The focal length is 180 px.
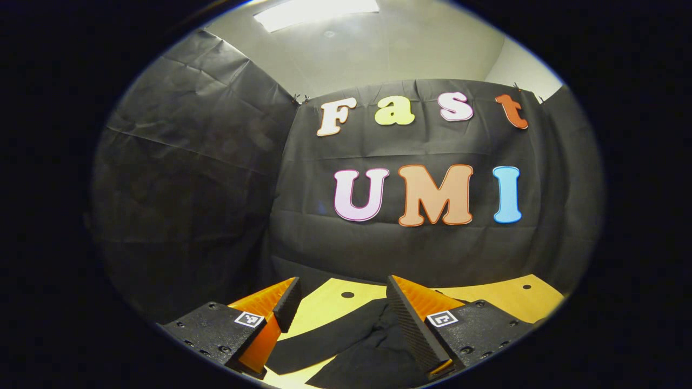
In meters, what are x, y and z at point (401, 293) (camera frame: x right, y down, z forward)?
(0.039, 0.078, 0.099)

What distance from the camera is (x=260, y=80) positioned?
0.74 metres

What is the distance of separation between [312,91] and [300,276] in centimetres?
157.3

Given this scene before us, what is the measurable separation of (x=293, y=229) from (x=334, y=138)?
672 mm

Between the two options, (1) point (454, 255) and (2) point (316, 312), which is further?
(1) point (454, 255)

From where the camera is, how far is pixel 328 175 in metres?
0.96

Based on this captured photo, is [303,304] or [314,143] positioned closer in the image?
[303,304]

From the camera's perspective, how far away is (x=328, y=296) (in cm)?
54.3

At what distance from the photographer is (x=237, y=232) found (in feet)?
2.32

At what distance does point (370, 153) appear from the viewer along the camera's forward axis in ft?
2.83

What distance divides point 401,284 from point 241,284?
91.4 cm

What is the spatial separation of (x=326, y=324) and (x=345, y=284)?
0.29 metres

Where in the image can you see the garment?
(351,346)

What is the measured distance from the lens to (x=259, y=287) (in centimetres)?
78.8

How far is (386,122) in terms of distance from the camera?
85.1cm

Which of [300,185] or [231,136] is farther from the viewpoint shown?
[300,185]

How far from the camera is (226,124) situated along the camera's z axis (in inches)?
23.93

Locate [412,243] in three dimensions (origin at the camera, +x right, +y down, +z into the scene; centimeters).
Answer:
(29.4, 23.6, 68.8)
